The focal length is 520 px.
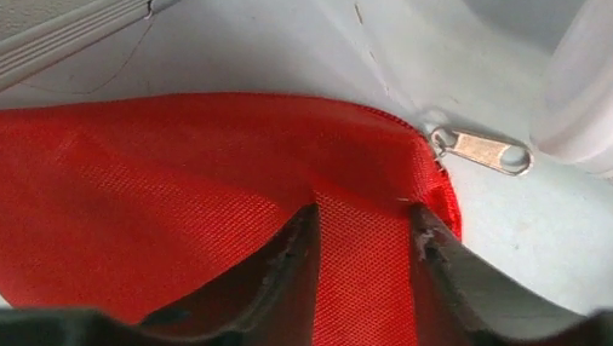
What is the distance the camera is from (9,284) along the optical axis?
209 mm

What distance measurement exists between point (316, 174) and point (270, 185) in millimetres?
14

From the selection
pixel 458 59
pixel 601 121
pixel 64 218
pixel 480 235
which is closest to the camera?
pixel 601 121

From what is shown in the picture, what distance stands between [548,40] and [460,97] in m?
0.025

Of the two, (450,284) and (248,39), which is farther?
(248,39)

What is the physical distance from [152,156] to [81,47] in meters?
0.046

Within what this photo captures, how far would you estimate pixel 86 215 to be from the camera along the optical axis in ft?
0.567

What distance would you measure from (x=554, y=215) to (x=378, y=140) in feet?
0.171

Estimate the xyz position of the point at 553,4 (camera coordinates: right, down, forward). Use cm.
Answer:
(5.3, -3.6, 10.5)

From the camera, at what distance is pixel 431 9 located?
11.6cm

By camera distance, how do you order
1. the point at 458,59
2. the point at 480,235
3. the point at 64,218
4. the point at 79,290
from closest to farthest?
1. the point at 458,59
2. the point at 480,235
3. the point at 64,218
4. the point at 79,290

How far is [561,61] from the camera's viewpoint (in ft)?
0.321

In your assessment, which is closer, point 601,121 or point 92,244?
point 601,121

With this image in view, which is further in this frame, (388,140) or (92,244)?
(92,244)

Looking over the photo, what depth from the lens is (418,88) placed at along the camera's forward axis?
0.129 meters

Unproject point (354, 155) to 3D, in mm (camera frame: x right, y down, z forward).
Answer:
(13, -5, 136)

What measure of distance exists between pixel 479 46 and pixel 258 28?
0.057 meters

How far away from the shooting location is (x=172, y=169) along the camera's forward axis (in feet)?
0.503

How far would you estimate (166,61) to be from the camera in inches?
6.10

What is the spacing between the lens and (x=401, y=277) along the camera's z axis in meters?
0.149

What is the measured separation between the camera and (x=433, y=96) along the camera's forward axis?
12.9cm

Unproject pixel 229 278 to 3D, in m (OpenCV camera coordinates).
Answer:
(-0.013, 0.018, 0.094)

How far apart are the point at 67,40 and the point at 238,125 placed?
4.7cm
